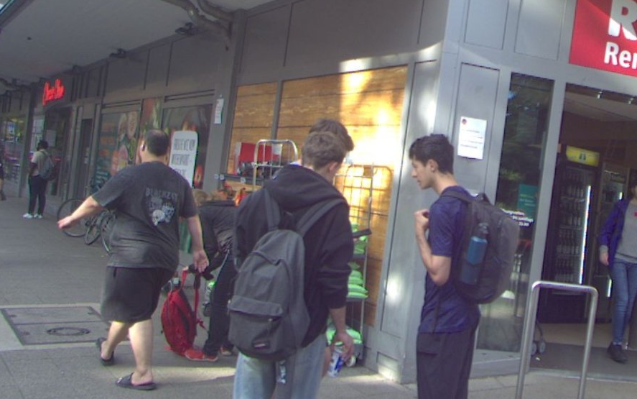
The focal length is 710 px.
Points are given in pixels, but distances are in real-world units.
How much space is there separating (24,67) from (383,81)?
15.6 metres

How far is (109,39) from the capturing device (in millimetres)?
13024

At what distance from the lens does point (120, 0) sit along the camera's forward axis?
1000cm

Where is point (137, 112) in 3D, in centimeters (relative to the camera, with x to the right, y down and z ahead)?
(-303, -143, 1289)

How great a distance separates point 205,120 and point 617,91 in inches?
230

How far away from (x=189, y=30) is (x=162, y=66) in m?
1.64

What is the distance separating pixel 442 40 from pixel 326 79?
1.85 m

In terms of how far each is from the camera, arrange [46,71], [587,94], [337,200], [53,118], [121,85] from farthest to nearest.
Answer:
[53,118]
[46,71]
[121,85]
[587,94]
[337,200]

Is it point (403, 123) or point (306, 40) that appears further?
point (306, 40)

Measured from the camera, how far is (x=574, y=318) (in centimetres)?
857

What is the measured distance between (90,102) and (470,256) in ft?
47.2

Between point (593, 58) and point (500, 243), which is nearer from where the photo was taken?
point (500, 243)

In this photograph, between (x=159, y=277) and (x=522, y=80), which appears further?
(x=522, y=80)

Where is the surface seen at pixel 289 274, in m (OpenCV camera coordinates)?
(-0.11, 0.28, 2.83)

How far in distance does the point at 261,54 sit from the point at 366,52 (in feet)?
7.75

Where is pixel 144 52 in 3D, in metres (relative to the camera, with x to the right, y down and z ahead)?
(-2.90, -2.42, 12.84)

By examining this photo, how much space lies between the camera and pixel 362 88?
6483 millimetres

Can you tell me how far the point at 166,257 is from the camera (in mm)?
4983

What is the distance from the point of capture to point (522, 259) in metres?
3.18

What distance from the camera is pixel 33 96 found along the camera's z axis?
23.1m

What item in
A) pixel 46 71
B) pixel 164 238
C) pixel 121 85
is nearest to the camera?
pixel 164 238

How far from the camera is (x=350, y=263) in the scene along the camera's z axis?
2.96 m

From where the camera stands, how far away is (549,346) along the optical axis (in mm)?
6621
